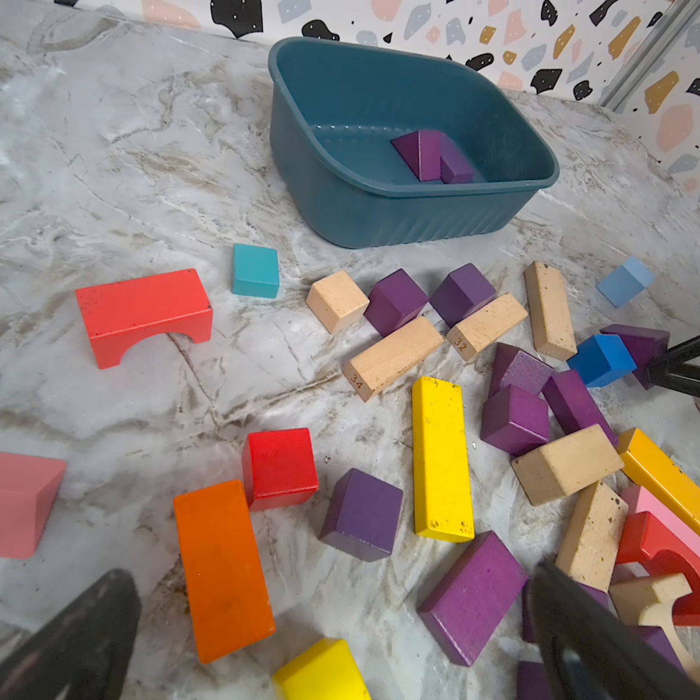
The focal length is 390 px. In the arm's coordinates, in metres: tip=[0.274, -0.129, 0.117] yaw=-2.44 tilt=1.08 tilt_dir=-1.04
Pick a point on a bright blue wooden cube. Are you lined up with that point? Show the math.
Bright blue wooden cube: pixel (599, 360)
Going straight down, the gripper lands at: (277, 601)
Offset right in the image ~ 0.233 m
Offset up in the image ~ 0.152 m
Image right, in the arm's axes = (cos(yaw), sin(yaw)) = (cos(-2.44), sin(-2.44)) = (-0.764, -0.645)
Image up, in the arm's axes = (-sin(yaw), cos(yaw)) = (0.645, -0.764)
Move = offset right * image right + offset up * image up = 0.233 * (-0.764, -0.645) + 0.152 * (0.645, -0.764) = (-0.080, -0.266) m
New position = tip + move = (0.274, -0.129) + (-0.080, -0.266) = (0.194, -0.395) m
Length of the move = sqrt((-0.080)**2 + (-0.266)**2) = 0.278 m
Lined up (within 0.02 m)? 0.278 >= 0.02, so no
